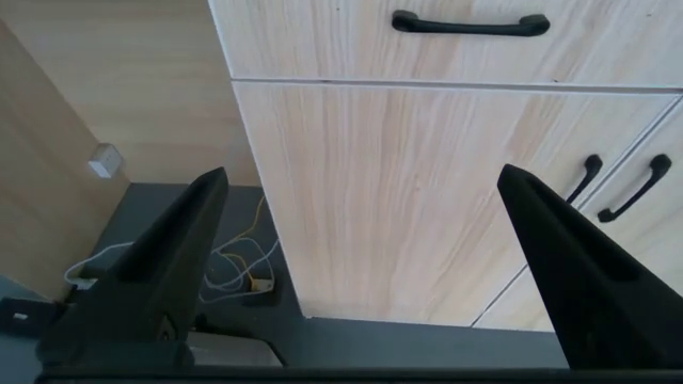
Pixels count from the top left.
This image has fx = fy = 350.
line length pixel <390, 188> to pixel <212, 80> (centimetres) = 70.5
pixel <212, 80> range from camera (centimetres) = 97.0
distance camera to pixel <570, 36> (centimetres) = 30.8
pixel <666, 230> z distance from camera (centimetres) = 55.9
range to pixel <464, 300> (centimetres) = 83.6
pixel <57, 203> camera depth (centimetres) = 103.5
